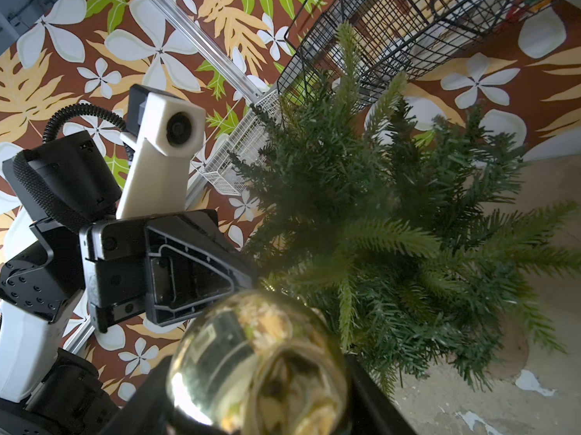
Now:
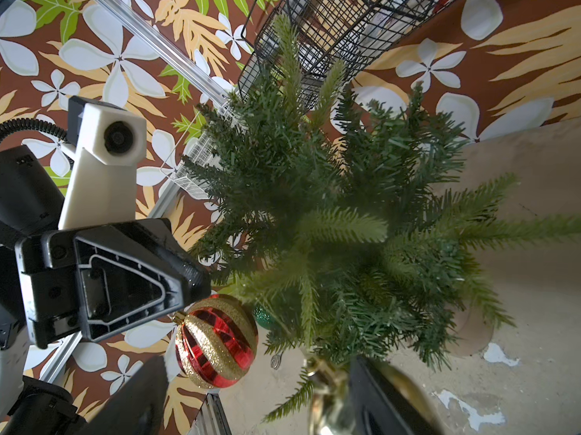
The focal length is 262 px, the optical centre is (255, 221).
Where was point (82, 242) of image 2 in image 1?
[153, 232]
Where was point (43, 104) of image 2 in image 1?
[86, 90]
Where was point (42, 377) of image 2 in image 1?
[67, 349]
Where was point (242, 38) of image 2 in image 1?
[284, 39]
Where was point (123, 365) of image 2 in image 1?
[139, 348]
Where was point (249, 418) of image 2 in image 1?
hidden
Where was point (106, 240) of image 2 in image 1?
[175, 231]
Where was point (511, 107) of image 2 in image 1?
[562, 130]
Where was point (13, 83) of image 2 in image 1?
[61, 69]
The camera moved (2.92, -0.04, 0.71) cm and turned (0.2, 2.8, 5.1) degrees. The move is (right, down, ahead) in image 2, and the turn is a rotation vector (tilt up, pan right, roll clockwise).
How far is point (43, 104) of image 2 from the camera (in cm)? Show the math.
Same point in image 1: (86, 90)
Lens distortion: small, but non-square pixels can throw off triangulation
Depth by eye ≈ 65.4 cm
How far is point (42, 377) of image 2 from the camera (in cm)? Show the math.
Same point in image 1: (67, 349)
Lens distortion: small, but non-square pixels can throw off triangulation
Depth by eye ≈ 62.3 cm
